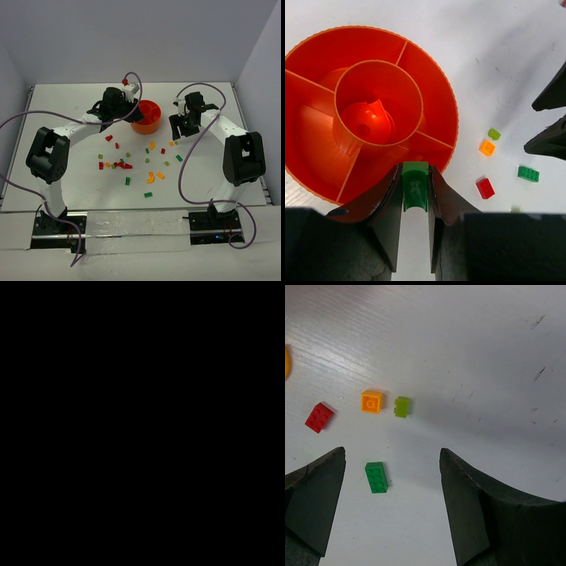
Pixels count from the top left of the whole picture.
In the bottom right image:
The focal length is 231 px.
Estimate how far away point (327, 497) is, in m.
0.114
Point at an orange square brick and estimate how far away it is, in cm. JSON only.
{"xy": [371, 401], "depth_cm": 19.1}
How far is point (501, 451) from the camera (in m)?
0.203
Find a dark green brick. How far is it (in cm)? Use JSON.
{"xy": [376, 477], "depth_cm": 22.5}
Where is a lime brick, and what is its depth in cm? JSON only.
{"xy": [402, 407], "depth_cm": 19.3}
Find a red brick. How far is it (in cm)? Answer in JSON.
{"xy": [319, 417], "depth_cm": 20.9}
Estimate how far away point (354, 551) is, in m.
0.299
